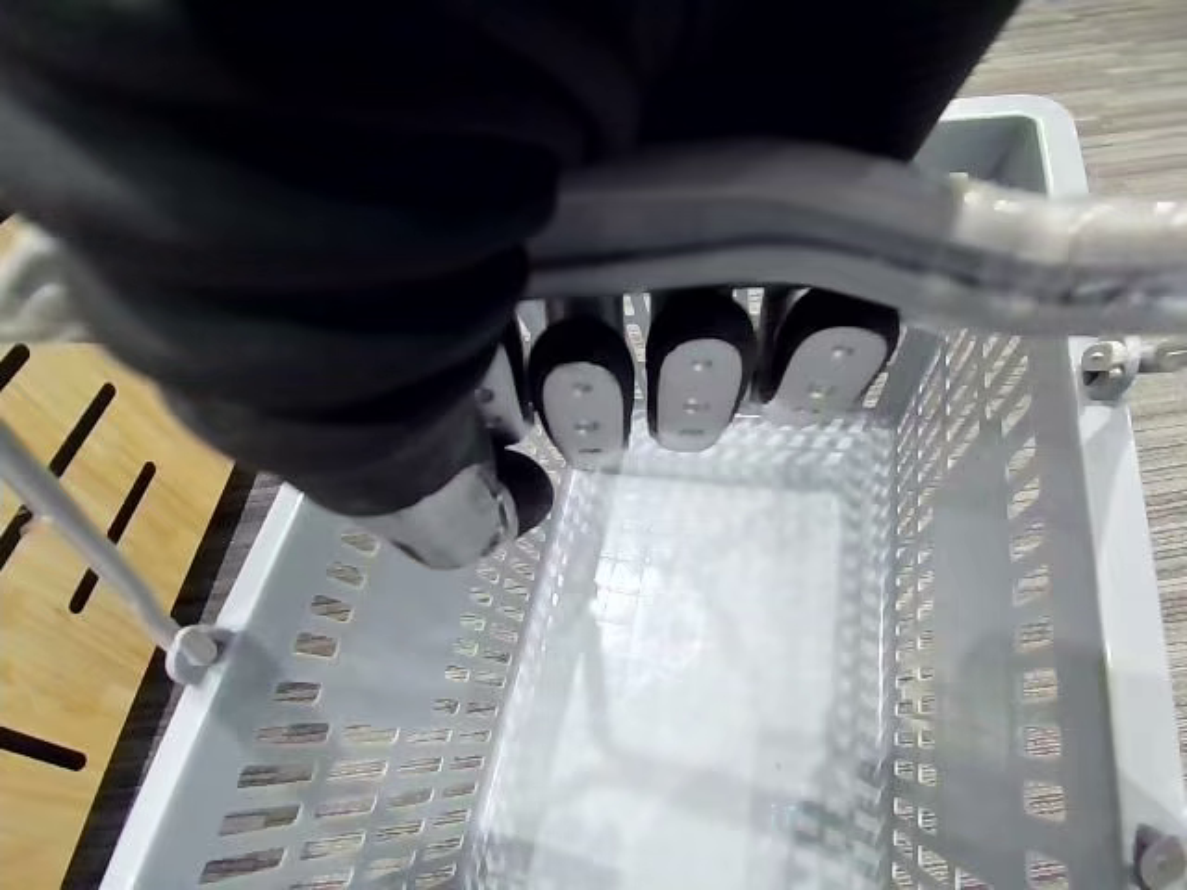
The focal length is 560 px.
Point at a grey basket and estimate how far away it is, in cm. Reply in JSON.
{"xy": [850, 653], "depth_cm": 33.2}
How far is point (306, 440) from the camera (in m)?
0.063
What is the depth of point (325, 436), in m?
0.064
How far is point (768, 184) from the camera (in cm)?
6.2
